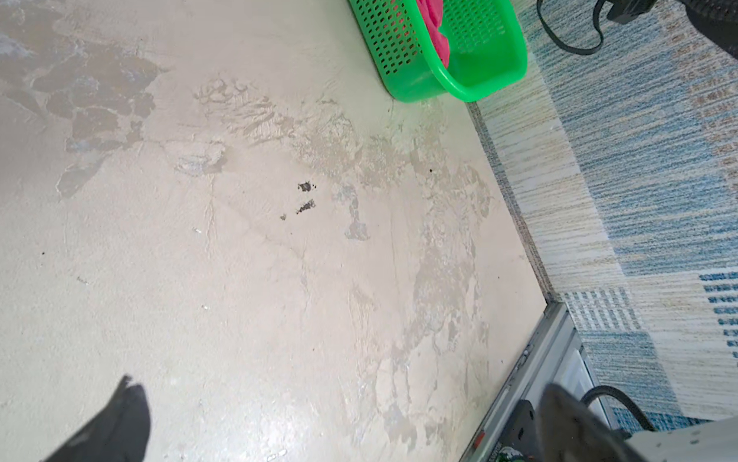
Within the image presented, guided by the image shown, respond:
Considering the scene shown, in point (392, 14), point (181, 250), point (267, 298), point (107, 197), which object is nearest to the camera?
point (107, 197)

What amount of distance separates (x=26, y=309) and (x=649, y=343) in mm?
735

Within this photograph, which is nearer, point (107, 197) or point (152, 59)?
point (107, 197)

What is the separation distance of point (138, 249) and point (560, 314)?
0.615 metres

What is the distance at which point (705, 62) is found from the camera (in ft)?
1.525

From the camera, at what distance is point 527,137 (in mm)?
616

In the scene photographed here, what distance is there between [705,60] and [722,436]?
1.237ft

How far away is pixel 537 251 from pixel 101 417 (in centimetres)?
67.2

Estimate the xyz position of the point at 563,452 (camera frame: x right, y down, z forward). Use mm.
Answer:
(41, 43, 93)

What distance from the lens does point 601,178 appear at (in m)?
0.578

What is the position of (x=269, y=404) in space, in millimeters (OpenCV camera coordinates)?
(-77, 121, 315)

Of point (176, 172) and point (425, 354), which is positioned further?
point (425, 354)

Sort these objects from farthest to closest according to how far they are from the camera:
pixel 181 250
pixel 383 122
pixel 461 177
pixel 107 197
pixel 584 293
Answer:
pixel 584 293 → pixel 461 177 → pixel 383 122 → pixel 181 250 → pixel 107 197

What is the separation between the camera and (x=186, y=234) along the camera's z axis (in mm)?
289

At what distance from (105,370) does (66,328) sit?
33 millimetres

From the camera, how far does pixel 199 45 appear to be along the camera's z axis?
0.318 meters

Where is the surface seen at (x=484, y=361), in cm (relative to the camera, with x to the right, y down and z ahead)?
(13.6, 14.3, 50.8)

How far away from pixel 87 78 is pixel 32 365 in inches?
6.86

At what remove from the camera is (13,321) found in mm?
218

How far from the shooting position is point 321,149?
0.393 meters

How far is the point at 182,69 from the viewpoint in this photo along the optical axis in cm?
30.4

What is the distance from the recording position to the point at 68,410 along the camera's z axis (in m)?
0.231
